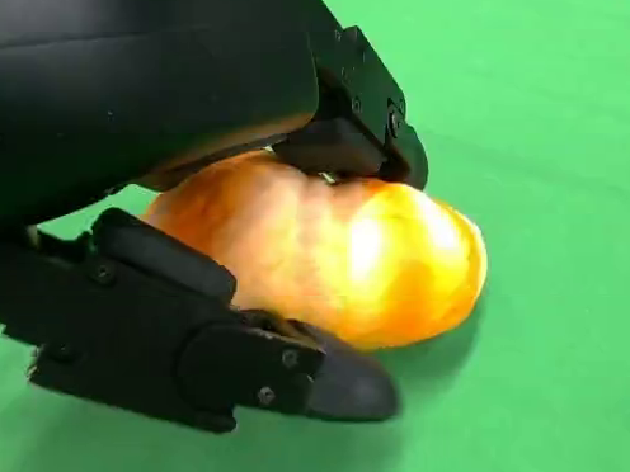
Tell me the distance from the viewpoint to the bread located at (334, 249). Roughly 126 mm
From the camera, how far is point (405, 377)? Roughly 147 mm
